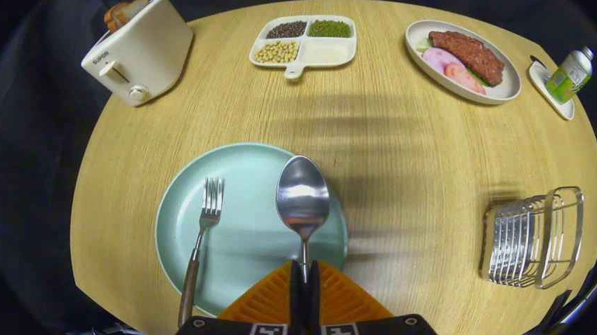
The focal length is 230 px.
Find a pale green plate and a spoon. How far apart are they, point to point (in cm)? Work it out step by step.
Pale green plate: at (251, 243), depth: about 22.0 cm
Spoon: at (301, 194), depth: about 17.3 cm
Offset across the image: about 8.3 cm
Depth offset = 22.0 - 17.3 = 4.7 cm
Distance = sqrt(offset across the image^2 + depth offset^2) = sqrt(8.3^2 + 4.7^2) = 9.5 cm
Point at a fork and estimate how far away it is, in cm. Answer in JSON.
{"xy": [213, 183], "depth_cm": 24.4}
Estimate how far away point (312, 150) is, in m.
0.26
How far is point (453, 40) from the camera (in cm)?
25.6
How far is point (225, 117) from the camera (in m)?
0.29
